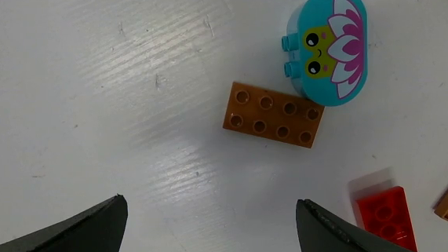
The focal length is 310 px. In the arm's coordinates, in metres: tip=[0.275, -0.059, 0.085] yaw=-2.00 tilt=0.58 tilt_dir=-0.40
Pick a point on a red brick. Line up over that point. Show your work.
Red brick: pixel (386, 217)
Spot straight below the gripper: (217, 158)
Error right in the picture ≈ 0.121 m
Error up in the picture ≈ -0.036 m
Picture right, in the arm's axes = (cos(yaw), sin(yaw)) = (cos(-2.00), sin(-2.00)) = (-0.416, -0.909)
Picture up, in the arm's axes = (-sin(yaw), cos(yaw)) = (0.909, -0.416)
Move = error right × picture right + error up × picture up = 0.121 × (-0.416, -0.909) + (-0.036) × (0.909, -0.416) = (-0.083, -0.095) m
New position = tip + move = (0.275, -0.059) + (-0.083, -0.095) = (0.192, -0.154) m
Length of the move = √((-0.083)² + (-0.095)²) = 0.126 m
Lined up already (within 0.02 m)? 0.126 ≥ 0.02, so no
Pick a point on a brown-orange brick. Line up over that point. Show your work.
Brown-orange brick: pixel (272, 115)
Spot straight below the gripper: (217, 158)
Error right in the picture ≈ 0.037 m
Error up in the picture ≈ 0.034 m
Picture right, in the arm's axes = (cos(yaw), sin(yaw)) = (cos(-2.00), sin(-2.00)) = (-0.416, -0.909)
Picture up, in the arm's axes = (-sin(yaw), cos(yaw)) = (0.909, -0.416)
Move = error right × picture right + error up × picture up = 0.037 × (-0.416, -0.909) + 0.034 × (0.909, -0.416) = (0.016, -0.048) m
New position = tip + move = (0.275, -0.059) + (0.016, -0.048) = (0.291, -0.107) m
Length of the move = √(0.016² + (-0.048)²) = 0.051 m
Lined up already (within 0.02 m)? 0.051 ≥ 0.02, so no
